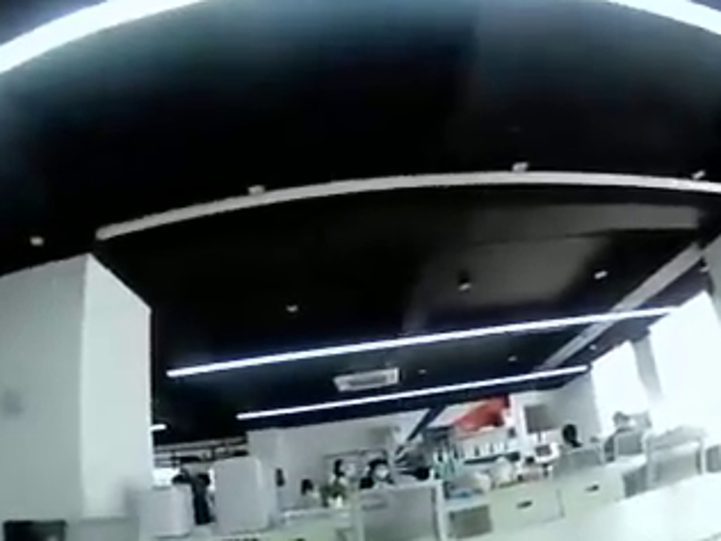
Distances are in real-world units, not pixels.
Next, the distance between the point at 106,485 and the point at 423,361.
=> ~3530mm
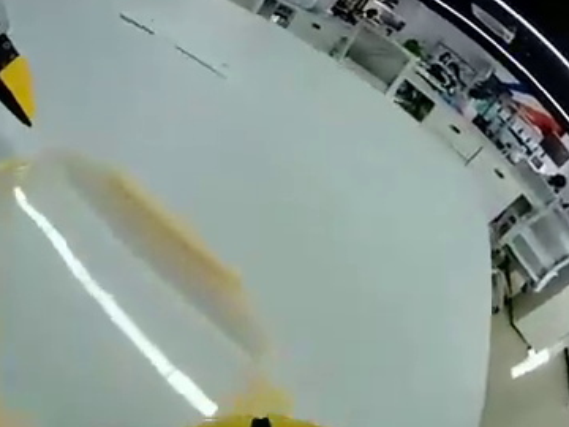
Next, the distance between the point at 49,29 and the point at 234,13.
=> ~602mm
